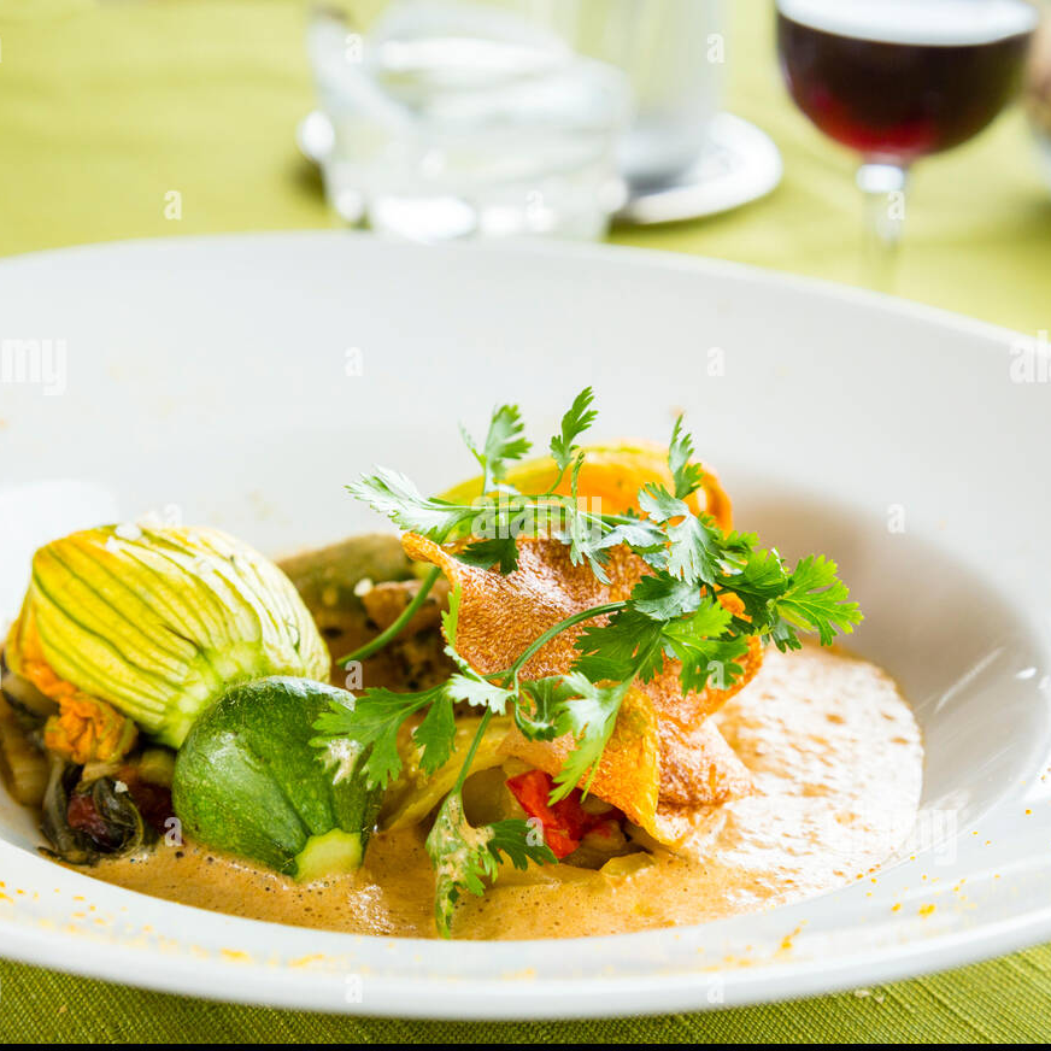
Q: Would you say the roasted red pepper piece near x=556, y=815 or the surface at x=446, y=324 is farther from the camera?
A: surface at x=446, y=324
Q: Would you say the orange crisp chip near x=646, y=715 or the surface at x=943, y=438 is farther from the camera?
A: surface at x=943, y=438
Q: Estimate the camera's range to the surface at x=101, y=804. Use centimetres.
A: 41.8
